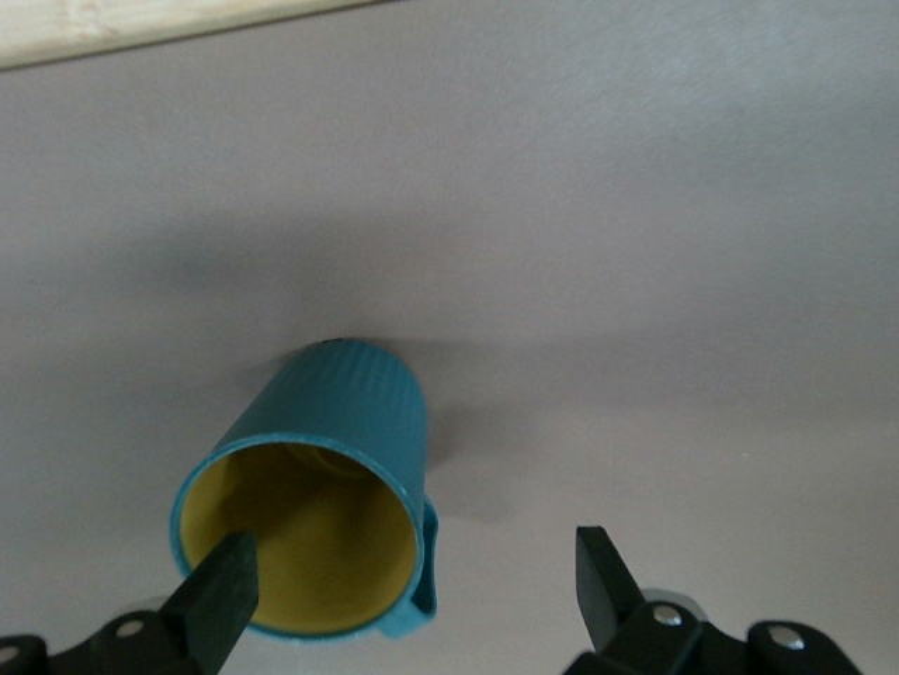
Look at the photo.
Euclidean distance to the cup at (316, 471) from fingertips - 4.2 inches
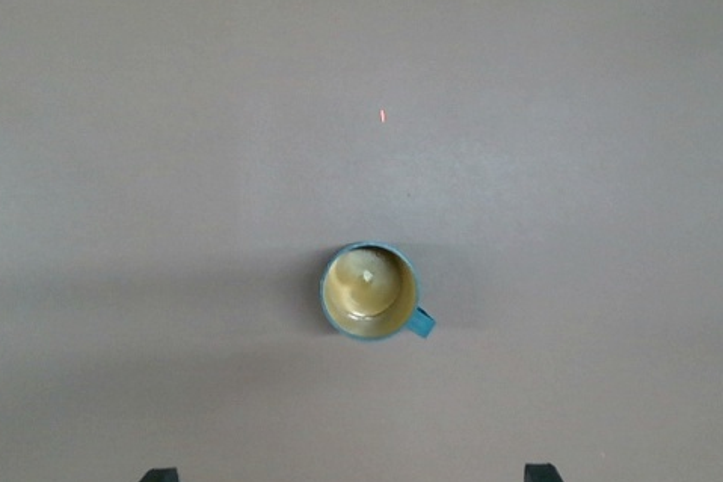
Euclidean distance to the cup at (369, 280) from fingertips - 16.1 inches
